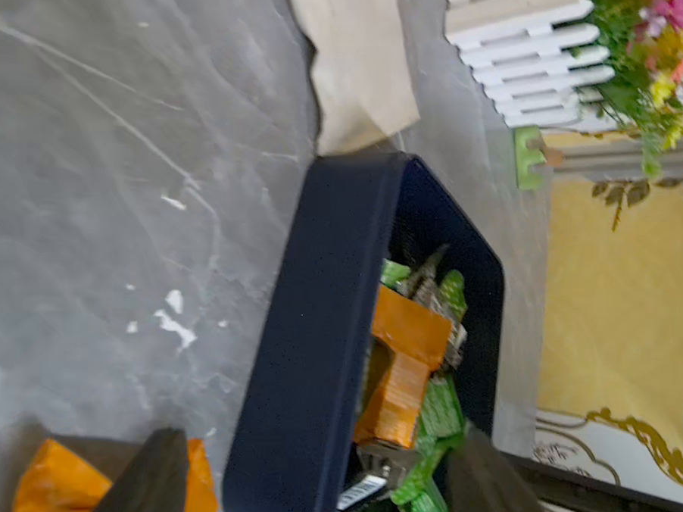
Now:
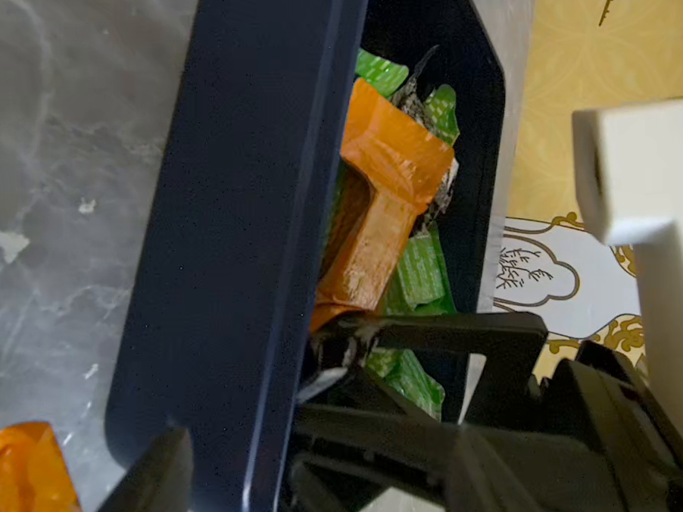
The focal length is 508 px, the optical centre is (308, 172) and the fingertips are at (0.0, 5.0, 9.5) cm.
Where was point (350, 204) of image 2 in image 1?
[377, 363]
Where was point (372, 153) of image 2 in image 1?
[389, 329]
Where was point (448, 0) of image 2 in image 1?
[455, 217]
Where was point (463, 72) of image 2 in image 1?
[470, 261]
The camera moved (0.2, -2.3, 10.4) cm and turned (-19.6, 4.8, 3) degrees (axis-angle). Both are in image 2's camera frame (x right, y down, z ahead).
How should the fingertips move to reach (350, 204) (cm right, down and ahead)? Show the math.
Same point in image 1: (377, 363)
Lens distortion: small, but non-square pixels can throw off triangulation
Depth by eye ≈ 18.4 cm
Right of the camera = (x - centre x) · depth / focal length = (350 - 308) · 18.4 / 508 = 1.5 cm
Down from the camera = (y - centre y) · depth / focal length = (204 - 172) · 18.4 / 508 = 1.2 cm
From the fingertips = (right, down, depth) - fingertips = (1.5, 1.2, 18.4) - (0.0, 5.0, 9.5) = (1.5, -3.8, 8.9) cm
If I closed now, would that point be between the fingertips? no
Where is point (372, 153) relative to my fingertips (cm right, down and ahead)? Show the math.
Same point in image 1: (389, 329)
Lens distortion: small, but non-square pixels can throw off triangulation
Depth by eye ≈ 18.1 cm
Right of the camera = (x - centre x) · depth / focal length = (372 - 308) · 18.1 / 508 = 2.3 cm
Down from the camera = (y - centre y) · depth / focal length = (153 - 172) · 18.1 / 508 = -0.7 cm
From the fingertips = (right, down, depth) - fingertips = (2.3, -0.7, 18.1) - (0.0, 5.0, 9.5) = (2.3, -5.7, 8.6) cm
If I closed now, would that point be between the fingertips? no
